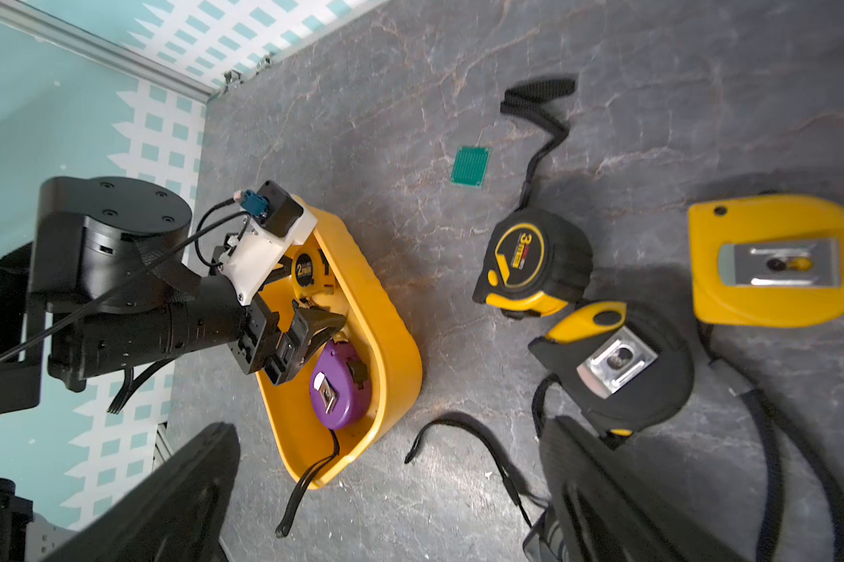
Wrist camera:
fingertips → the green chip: 9.1 inches
